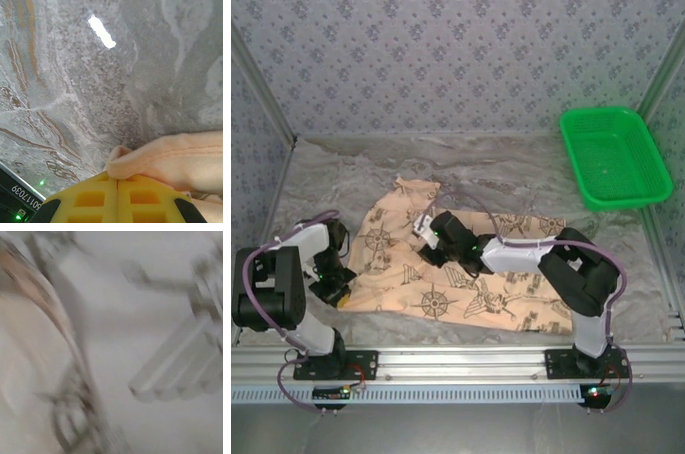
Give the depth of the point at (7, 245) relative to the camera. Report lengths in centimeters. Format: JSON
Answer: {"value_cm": 18.9}
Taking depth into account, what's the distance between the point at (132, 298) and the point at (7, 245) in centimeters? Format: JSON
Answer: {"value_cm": 8.2}
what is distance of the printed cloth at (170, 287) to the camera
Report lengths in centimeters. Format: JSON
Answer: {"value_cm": 18.6}
